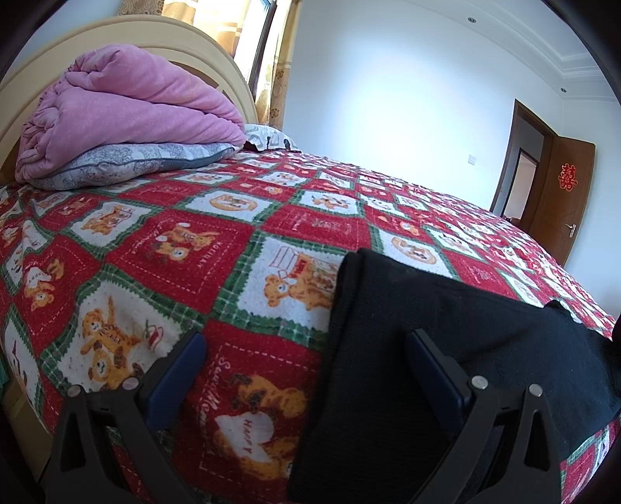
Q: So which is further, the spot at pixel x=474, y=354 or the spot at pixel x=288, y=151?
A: the spot at pixel x=288, y=151
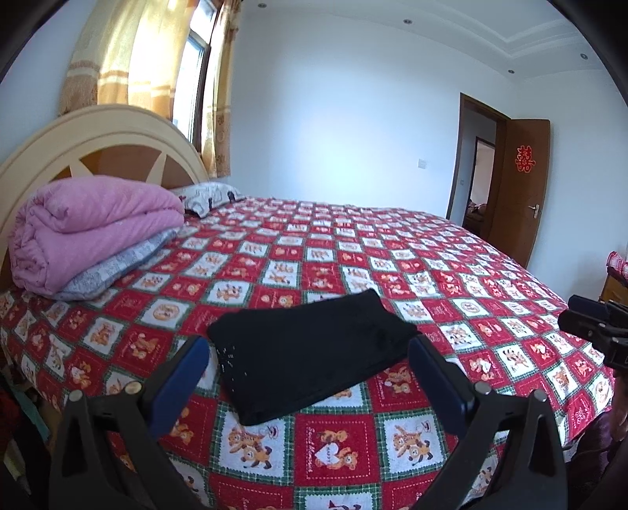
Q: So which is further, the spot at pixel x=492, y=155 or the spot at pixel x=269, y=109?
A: the spot at pixel x=492, y=155
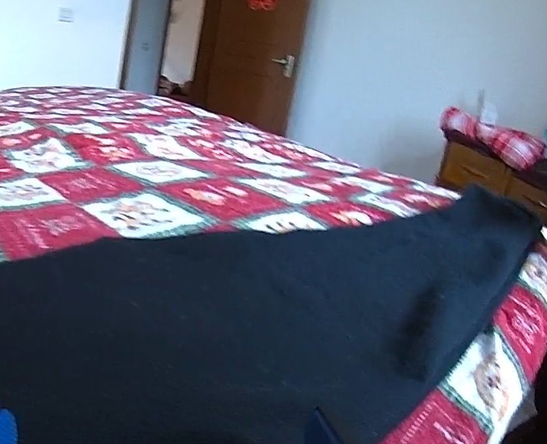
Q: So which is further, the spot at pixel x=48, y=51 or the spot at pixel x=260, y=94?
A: the spot at pixel x=260, y=94
